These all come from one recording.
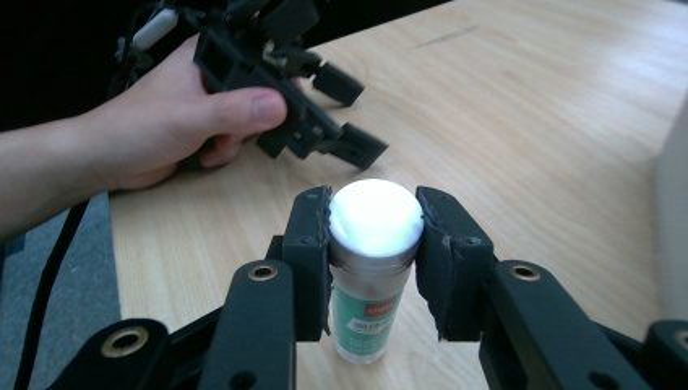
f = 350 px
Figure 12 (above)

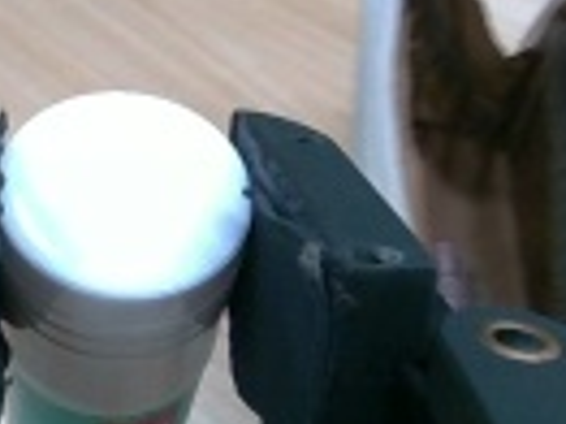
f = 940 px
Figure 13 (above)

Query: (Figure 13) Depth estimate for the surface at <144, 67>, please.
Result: Approximately 367 millimetres
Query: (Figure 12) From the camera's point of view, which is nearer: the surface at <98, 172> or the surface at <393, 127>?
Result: The surface at <98, 172>
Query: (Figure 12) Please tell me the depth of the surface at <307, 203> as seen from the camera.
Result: Approximately 94 millimetres
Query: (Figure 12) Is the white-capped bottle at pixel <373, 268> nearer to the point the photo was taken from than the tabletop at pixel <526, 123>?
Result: Yep
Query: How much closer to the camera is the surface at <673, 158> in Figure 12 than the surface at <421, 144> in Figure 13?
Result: 127 millimetres
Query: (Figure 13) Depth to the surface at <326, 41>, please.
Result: Approximately 388 millimetres
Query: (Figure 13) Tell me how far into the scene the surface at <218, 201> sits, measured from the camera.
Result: Approximately 93 millimetres
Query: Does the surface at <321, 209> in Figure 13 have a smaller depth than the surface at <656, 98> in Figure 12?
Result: Yep
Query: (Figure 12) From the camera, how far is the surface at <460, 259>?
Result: Approximately 74 millimetres
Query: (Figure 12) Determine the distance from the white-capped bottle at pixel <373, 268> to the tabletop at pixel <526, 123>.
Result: Approximately 242 millimetres
